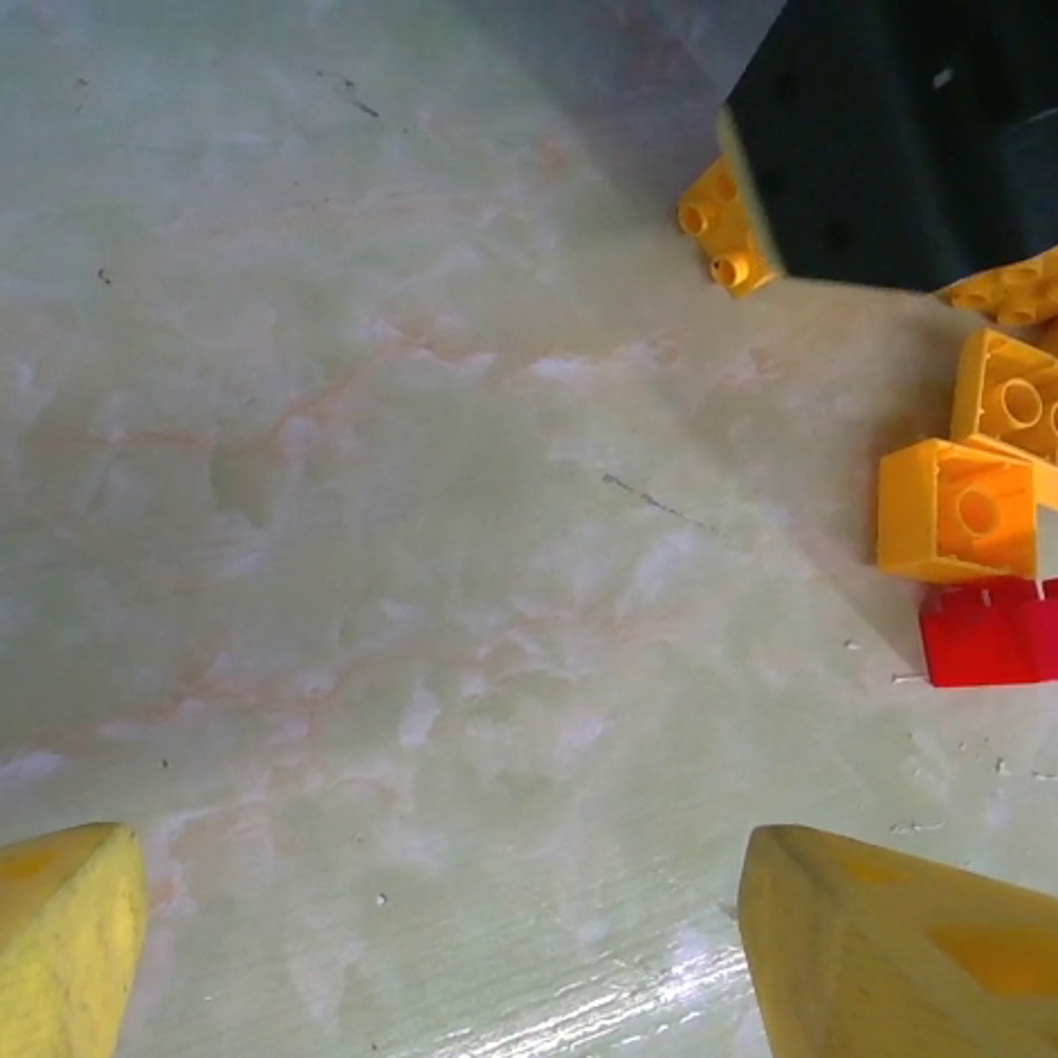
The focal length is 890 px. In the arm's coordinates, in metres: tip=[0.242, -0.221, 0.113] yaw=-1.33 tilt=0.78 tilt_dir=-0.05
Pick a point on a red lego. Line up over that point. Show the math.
Red lego: at (987, 634)
Going straight down, the gripper lands at: (319, 776)
Offset right in the picture ≈ 0.160 m
Offset up in the picture ≈ 0.034 m
Picture right, in the arm's axes = (cos(yaw), sin(yaw)) = (cos(-1.33), sin(-1.33)) = (0.238, -0.971)
Picture up, in the arm's axes = (-sin(yaw), cos(yaw)) = (0.971, 0.238)
Move = offset right × picture right + offset up × picture up = 0.160 × (0.238, -0.971) + 0.034 × (0.971, 0.238) = (0.071, -0.147) m
New position = tip + move = (0.242, -0.221) + (0.071, -0.147) = (0.313, -0.368) m
Length of the move = √(0.071² + (-0.147)²) = 0.163 m
Lined up to begin with (within 0.02 m)? 0.163 ≥ 0.02, so no
